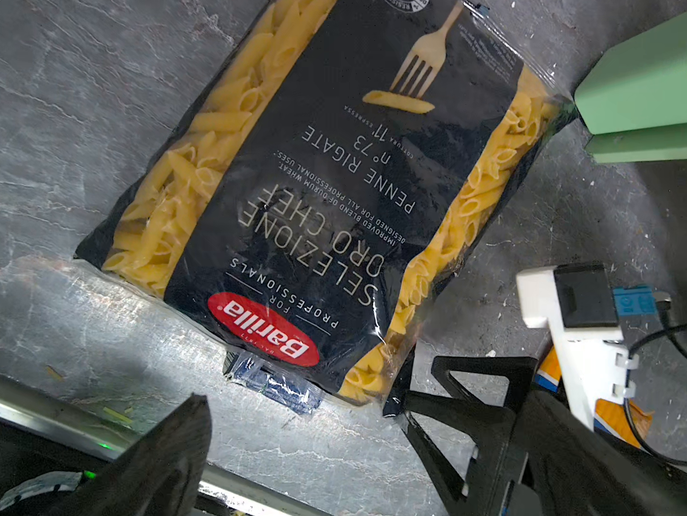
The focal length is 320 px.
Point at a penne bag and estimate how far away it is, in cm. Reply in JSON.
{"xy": [310, 206], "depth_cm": 16.2}
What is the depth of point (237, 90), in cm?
15.9
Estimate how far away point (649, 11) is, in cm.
37.7
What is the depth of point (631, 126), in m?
0.31
